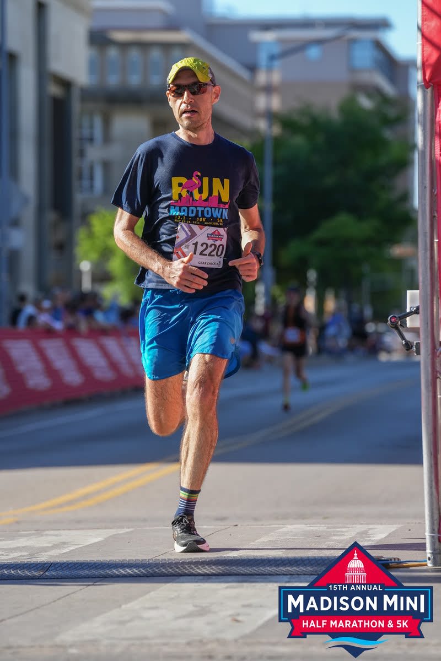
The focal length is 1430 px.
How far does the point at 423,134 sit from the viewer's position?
5.67 m

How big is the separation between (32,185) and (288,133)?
81.0 feet

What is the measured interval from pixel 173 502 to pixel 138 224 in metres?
44.3

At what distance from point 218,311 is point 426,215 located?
1409mm

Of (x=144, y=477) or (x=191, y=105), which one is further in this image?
(x=144, y=477)

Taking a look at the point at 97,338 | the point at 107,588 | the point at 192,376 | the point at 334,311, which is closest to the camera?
the point at 107,588

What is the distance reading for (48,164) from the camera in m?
50.0

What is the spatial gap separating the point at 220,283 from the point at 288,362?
584 inches

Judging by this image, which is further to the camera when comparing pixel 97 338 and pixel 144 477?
pixel 97 338

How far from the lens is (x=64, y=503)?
35.5 feet

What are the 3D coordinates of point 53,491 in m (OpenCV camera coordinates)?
(-1.37, 1.32, 11.67)

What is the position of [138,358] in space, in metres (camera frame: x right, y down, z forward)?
(-1.62, 0.56, 27.97)

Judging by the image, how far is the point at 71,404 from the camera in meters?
23.9

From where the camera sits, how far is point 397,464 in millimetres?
13219

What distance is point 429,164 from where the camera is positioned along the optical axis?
568 centimetres

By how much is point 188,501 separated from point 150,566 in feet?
2.38

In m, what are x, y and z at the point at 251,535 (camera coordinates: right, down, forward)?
(0.15, 1.01, 7.06)

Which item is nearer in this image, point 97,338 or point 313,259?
point 97,338

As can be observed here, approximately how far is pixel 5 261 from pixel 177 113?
19674mm

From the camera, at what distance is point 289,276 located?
67.5 m

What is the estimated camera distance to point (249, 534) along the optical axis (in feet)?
23.3

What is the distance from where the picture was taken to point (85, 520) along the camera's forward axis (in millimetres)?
9602

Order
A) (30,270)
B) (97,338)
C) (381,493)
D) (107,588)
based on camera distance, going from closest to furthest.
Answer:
(107,588) < (381,493) < (97,338) < (30,270)
